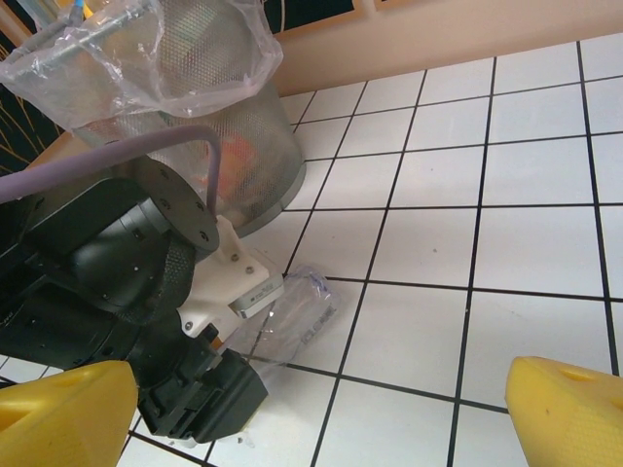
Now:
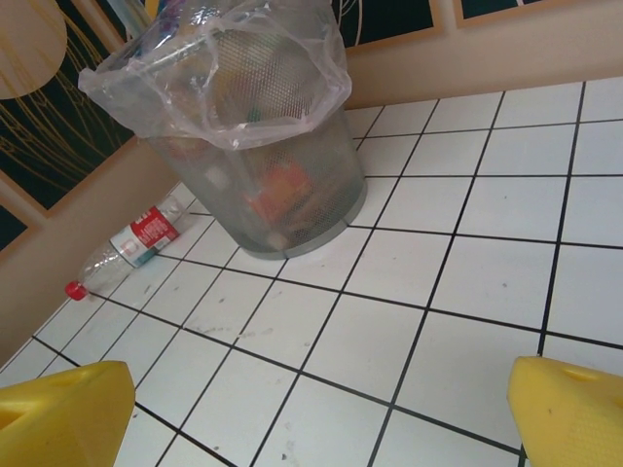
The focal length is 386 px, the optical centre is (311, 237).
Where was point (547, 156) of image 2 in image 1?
[466, 128]
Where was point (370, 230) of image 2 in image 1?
[309, 212]
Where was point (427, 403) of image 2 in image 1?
[371, 368]
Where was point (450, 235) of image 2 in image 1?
[383, 210]
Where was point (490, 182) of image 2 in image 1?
[417, 156]
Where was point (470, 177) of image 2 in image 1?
[399, 153]
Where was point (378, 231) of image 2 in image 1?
[316, 212]
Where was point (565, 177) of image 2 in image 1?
[482, 146]
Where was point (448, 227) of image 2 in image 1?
[381, 202]
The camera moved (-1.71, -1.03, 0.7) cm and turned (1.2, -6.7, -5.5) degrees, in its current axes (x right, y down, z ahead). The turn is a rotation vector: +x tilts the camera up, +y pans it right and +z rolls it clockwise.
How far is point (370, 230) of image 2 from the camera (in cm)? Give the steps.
In image 1: (309, 212)
Lens distortion: small
Without the rotation = (309, 212) rotated by (-1.2, 6.7, 5.5) degrees = (356, 222)
Shift in x = 356 - 370 = -14 px
Pixels from centre = 356 - 311 = 45 px
Depth = (focal length · move right - pixels from centre · move ahead) / shift = (386 · (-1.71) - 45 · 0.7) / (-14) = (-660.06 - 31.5) / (-14) = -691.56 / (-14) = 49.4 cm
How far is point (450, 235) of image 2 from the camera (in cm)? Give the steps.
In image 1: (383, 210)
Lens distortion: small
Without the rotation = (383, 210) rotated by (-1.2, 6.7, 5.5) degrees = (433, 227)
Shift in x = 433 - 450 = -17 px
Pixels from centre = 433 - 311 = 122 px
Depth = (focal length · move right - pixels from centre · move ahead) / shift = (386 · (-1.71) - 122 · 0.7) / (-17) = (-660.06 - 85.4) / (-17) = -745.46 / (-17) = 43.9 cm
